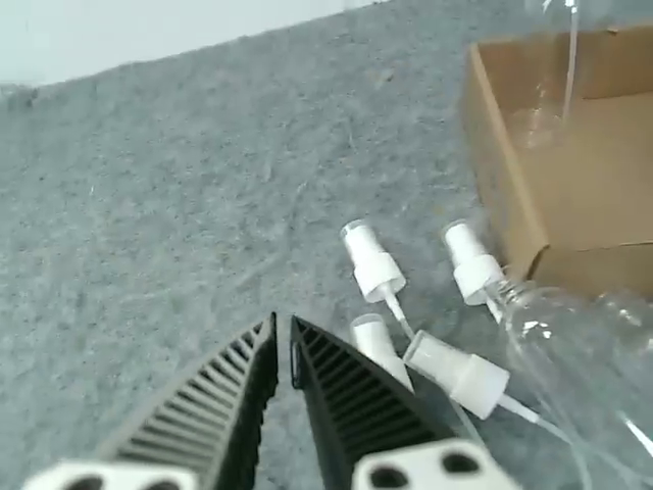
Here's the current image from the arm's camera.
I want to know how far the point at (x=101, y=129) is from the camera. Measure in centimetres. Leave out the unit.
40
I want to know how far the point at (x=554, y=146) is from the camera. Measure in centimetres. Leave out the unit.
30
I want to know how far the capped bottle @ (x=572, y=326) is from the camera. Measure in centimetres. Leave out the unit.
20
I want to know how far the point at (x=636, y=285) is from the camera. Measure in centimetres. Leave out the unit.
22
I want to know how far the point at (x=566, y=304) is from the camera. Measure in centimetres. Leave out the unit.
21
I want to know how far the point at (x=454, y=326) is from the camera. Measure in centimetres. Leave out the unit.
23
